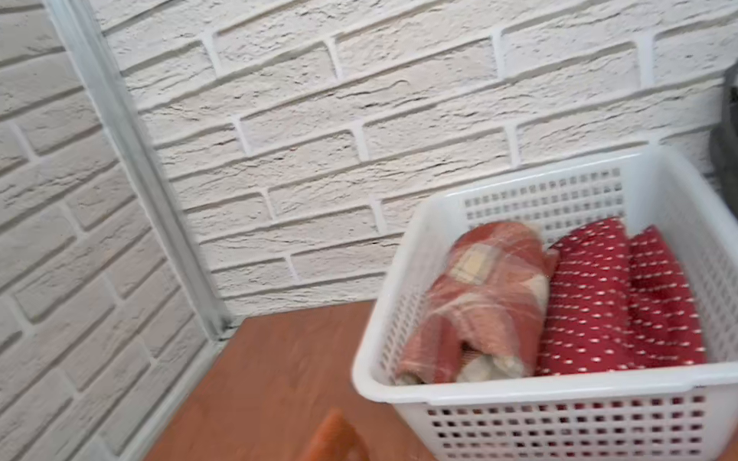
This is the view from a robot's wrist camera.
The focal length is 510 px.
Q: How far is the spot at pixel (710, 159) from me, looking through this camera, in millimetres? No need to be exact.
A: Looks like 545 mm.
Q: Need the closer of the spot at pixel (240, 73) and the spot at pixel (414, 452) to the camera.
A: The spot at pixel (414, 452), I think.
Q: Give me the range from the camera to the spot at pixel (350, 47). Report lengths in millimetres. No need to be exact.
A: It's 585 mm away.
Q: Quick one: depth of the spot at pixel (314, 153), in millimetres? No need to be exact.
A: Looks like 648 mm.
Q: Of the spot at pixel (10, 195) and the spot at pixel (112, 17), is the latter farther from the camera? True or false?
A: True.
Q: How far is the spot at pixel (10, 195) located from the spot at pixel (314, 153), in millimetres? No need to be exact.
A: I get 331 mm.
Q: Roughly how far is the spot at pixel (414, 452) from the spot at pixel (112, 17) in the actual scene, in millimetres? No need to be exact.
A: It's about 580 mm.
